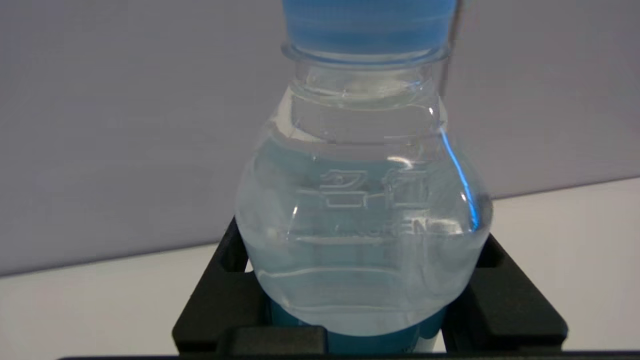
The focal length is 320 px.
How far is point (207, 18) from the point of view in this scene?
21.0cm

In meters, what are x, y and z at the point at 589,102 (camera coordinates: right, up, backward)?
(0.268, 0.083, -0.323)

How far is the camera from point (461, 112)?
0.975 ft

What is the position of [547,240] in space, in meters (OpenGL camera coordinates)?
(0.225, -0.057, -0.324)

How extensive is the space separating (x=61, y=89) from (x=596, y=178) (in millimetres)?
550

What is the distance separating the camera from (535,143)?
0.340 meters

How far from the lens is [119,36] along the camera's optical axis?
0.672 ft

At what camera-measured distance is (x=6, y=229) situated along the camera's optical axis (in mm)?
262

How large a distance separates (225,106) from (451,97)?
0.195 metres

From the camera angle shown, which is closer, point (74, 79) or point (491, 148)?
point (74, 79)

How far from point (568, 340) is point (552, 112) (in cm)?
21.1

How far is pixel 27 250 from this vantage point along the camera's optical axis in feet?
0.913

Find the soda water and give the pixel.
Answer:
(362, 219)

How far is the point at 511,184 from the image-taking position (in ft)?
1.209

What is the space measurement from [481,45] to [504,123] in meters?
0.088

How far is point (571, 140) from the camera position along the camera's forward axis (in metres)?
0.350

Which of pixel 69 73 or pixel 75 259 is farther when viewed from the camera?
pixel 75 259

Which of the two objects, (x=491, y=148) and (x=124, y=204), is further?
(x=491, y=148)
